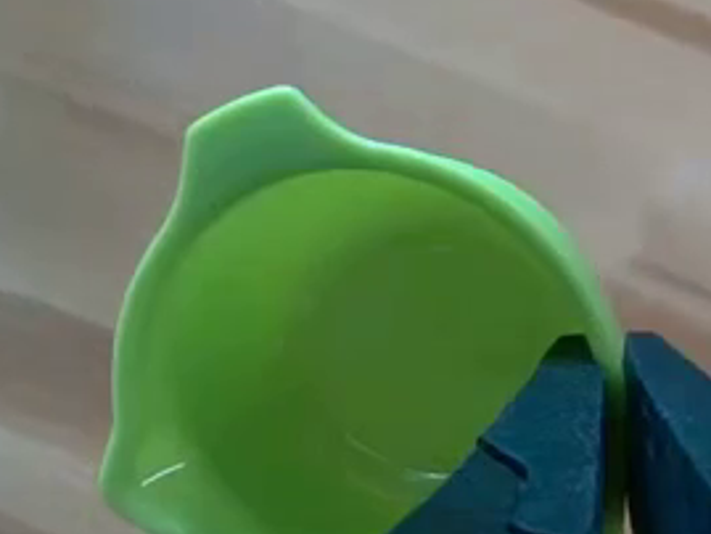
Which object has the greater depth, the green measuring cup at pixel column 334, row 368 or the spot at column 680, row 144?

the spot at column 680, row 144

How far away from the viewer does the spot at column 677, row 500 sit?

2.8 inches

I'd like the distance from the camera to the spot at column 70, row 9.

13.2 inches

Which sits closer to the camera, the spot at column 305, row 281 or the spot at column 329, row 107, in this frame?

the spot at column 305, row 281

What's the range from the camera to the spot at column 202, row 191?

4.6 inches

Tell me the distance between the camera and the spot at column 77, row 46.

13.2 inches

